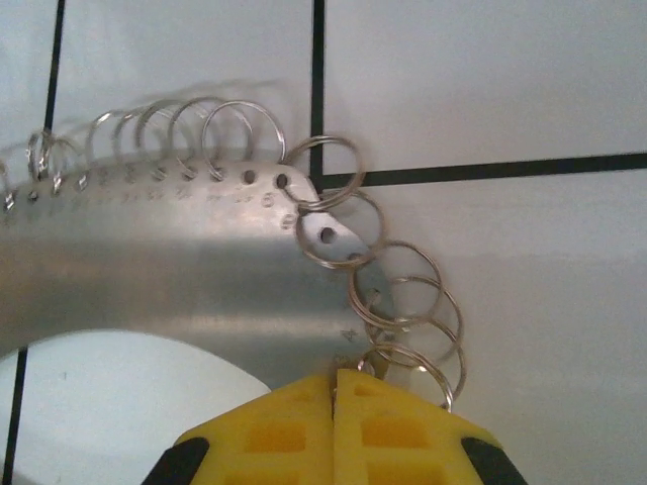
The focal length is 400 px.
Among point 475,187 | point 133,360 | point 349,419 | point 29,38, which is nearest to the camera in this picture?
point 349,419

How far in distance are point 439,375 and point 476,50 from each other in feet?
0.27

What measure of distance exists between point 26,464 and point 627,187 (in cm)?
18.3

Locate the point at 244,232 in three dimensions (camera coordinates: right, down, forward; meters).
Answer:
(-0.022, -0.004, 0.109)

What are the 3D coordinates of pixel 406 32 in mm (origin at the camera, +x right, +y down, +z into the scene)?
(23, -58, 108)

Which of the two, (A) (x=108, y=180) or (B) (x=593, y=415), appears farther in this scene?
(A) (x=108, y=180)

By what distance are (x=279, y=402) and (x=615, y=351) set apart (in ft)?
0.24

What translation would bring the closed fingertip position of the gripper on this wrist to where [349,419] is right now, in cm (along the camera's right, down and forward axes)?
(0.2, -0.5, -2.5)

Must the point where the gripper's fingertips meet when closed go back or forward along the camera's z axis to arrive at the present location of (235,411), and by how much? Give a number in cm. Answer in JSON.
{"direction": "back", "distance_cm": 2.1}

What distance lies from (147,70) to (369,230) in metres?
0.09

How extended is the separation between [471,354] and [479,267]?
0.81 inches

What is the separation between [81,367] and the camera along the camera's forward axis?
123 millimetres

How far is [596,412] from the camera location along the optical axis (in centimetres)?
8.4

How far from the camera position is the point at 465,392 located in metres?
0.09

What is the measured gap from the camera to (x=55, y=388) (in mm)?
124

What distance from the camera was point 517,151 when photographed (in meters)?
0.10

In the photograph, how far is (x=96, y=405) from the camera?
0.12m

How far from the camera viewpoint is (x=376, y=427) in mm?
71

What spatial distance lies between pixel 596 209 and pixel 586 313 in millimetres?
24

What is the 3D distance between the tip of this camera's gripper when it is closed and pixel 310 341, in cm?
1.5

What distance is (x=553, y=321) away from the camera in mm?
89

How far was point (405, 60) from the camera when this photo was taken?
0.11 meters

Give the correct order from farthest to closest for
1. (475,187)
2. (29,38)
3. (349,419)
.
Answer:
(29,38)
(475,187)
(349,419)

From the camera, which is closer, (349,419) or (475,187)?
(349,419)

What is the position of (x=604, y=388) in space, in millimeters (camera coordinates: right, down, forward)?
(60, 30, 85)

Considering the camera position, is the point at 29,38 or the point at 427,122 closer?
the point at 427,122

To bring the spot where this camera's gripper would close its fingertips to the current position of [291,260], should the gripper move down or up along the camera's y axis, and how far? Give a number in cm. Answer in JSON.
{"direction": "up", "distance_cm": 3.1}
